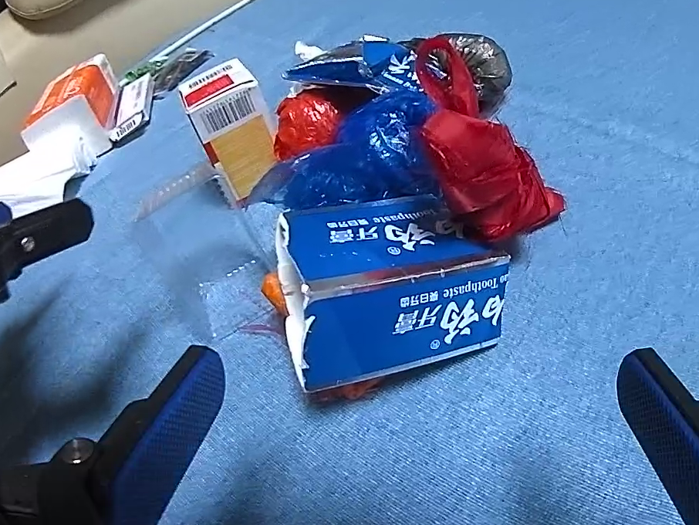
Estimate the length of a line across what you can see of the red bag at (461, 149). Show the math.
Physical size ≈ 2.9 cm
Edge pixels: (435, 169), (498, 123)
Size in the image = √((498 − 435)² + (169 − 123)²) = 78 px
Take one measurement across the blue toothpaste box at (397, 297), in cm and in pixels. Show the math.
Physical size ≈ 7.2 cm
Edge pixels: (385, 200), (407, 369)
Size in the image = √((407 − 385)² + (369 − 200)²) = 170 px
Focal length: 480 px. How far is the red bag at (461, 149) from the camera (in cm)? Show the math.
Distance from the camera = focal length × physical size / size in the image = 480 × 2.9 / 78 = 17.8 cm
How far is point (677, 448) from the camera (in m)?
0.075
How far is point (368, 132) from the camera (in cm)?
23.9
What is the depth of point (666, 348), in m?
0.187
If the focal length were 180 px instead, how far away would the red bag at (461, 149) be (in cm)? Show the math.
Distance from the camera = focal length × physical size / size in the image = 180 × 2.9 / 78 = 6.7 cm
